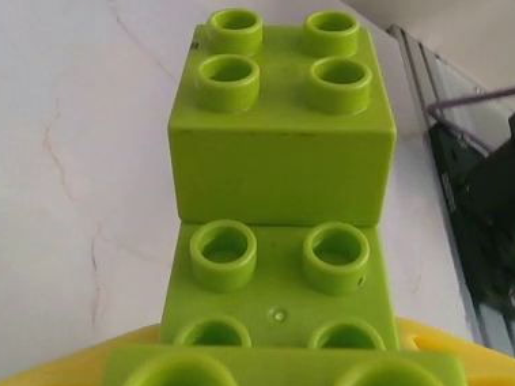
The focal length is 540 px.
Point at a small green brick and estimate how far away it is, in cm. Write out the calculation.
Location: (261, 287)
Endpoints: (170, 281), (387, 286)
Size in pixels = √((387 - 170)² + (286 - 281)²) = 217 px
Actual size ≈ 3.1 cm
Distance = focal length × actual size / size in pixels = 540 × 3.1 / 217 = 7.7 cm
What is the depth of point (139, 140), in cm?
26.7
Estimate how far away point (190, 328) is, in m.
0.066
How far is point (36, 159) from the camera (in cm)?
22.4
